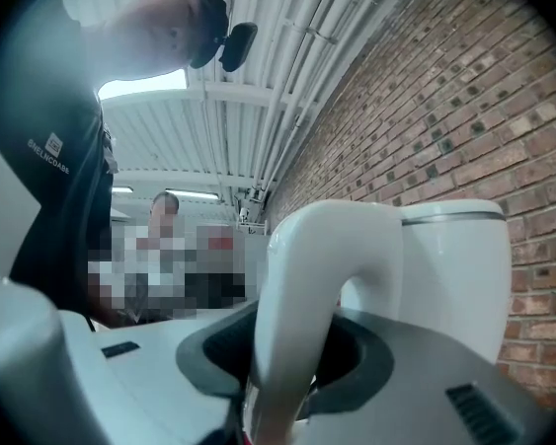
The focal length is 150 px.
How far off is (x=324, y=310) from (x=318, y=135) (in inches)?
57.23

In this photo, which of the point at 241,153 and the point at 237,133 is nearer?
the point at 237,133

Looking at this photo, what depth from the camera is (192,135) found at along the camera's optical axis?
187.8 centimetres

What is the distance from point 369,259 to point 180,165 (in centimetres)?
335.9

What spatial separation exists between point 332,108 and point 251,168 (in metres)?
1.976

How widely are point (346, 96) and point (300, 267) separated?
4.130ft

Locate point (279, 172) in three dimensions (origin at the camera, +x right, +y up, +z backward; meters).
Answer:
(0.027, 0.773, -2.234)

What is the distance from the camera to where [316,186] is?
1183 mm

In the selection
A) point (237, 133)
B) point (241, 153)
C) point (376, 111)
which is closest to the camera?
point (376, 111)

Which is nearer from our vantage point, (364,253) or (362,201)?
(364,253)

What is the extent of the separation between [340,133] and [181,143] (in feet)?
7.691

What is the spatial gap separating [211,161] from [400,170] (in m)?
2.748

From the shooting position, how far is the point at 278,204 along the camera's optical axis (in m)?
2.443

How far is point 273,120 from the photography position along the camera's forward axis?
51.41 inches

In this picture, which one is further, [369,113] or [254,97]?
[254,97]

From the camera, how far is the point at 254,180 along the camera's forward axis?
2.421 m

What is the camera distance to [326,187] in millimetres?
1027

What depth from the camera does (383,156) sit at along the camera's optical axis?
54.8 centimetres

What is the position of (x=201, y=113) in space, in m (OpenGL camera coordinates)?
(-0.957, 1.362, -1.543)

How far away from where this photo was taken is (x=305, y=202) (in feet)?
4.489

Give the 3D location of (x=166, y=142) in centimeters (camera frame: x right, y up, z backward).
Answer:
(-177.9, 128.5, -193.3)

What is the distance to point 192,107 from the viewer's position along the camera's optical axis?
55.93 inches

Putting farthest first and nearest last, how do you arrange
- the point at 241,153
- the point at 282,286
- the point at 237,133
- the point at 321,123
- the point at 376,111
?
the point at 241,153 > the point at 237,133 > the point at 321,123 > the point at 376,111 > the point at 282,286
